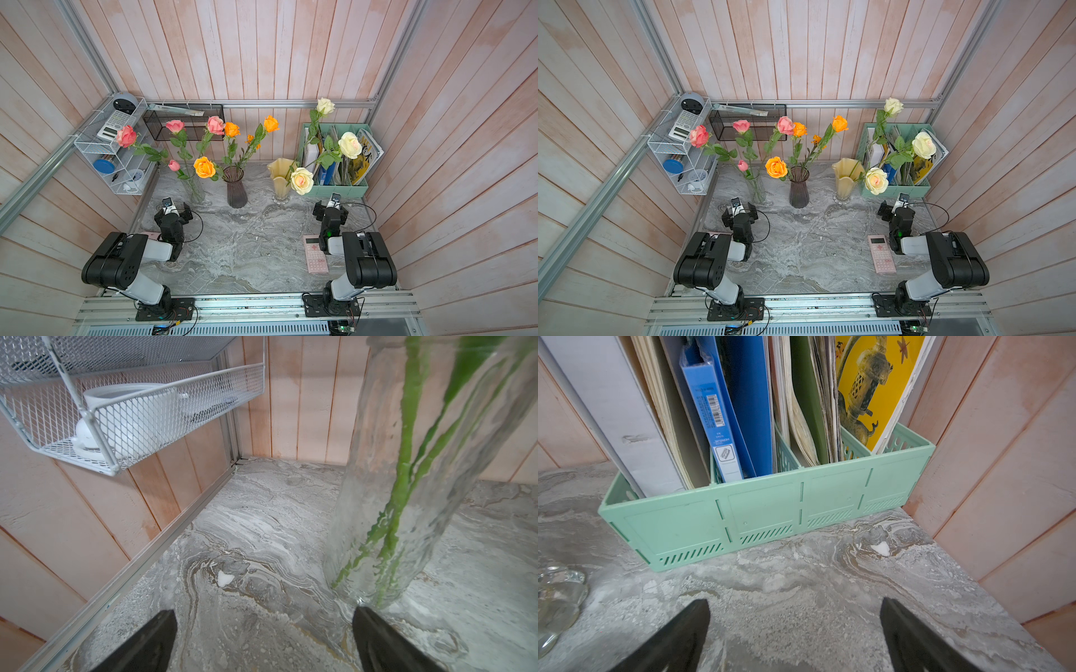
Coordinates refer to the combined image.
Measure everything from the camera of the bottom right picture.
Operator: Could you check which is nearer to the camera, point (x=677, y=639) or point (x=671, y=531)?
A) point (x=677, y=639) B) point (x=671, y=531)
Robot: A)
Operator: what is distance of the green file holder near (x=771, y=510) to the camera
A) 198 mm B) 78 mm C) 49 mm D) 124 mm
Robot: A)
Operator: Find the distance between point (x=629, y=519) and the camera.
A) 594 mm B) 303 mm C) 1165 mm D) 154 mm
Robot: D)
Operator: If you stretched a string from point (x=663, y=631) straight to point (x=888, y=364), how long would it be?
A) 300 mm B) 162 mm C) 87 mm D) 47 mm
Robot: A)
